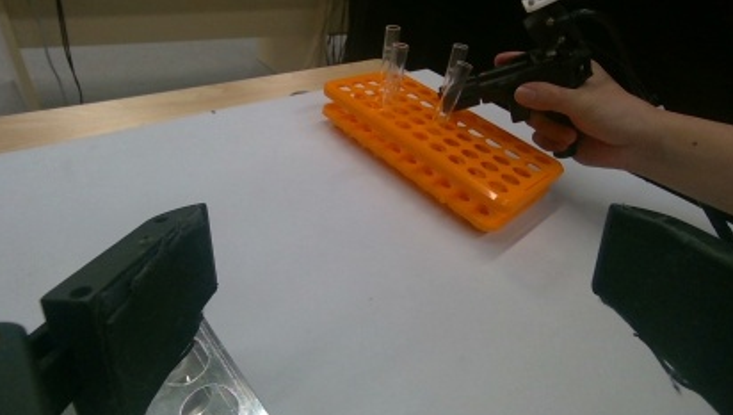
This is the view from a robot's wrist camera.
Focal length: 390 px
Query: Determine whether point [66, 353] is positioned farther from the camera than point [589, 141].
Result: No.
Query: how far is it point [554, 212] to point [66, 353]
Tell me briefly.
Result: The estimated distance from point [66, 353] to point [554, 212] is 425 millimeters.
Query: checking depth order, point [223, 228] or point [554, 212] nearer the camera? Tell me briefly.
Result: Of point [223, 228] and point [554, 212], the lower depth value goes to point [223, 228].
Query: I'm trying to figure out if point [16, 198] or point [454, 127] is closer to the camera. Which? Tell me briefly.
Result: Of the two, point [16, 198] and point [454, 127], the one nearest the camera is point [16, 198].
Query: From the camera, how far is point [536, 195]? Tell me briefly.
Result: From where the picture was taken, point [536, 195] is about 357 millimeters away.
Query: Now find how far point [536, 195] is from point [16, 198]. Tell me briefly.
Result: Taking depth into account, point [16, 198] and point [536, 195] are 419 millimeters apart.
